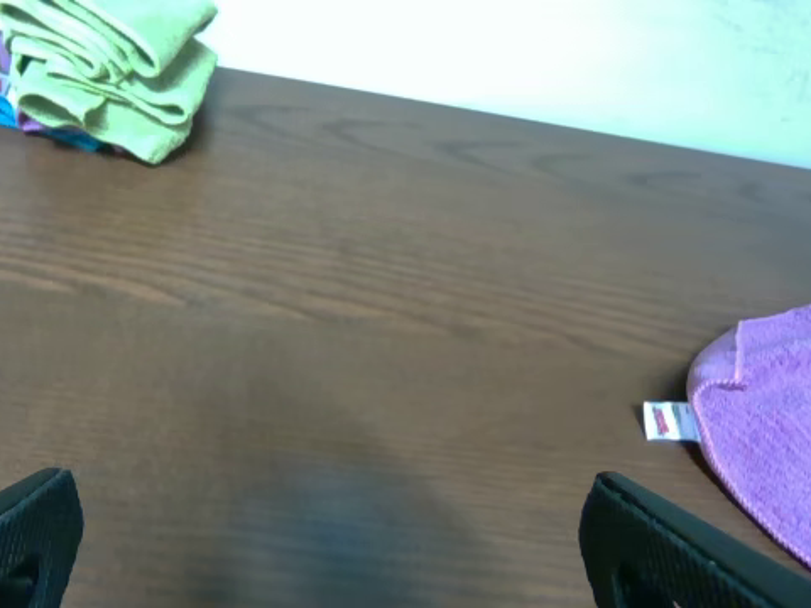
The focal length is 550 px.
my fingertips and the green cloth near (114,65): how far apart? Reply in plain English. -> That's about 359 mm.
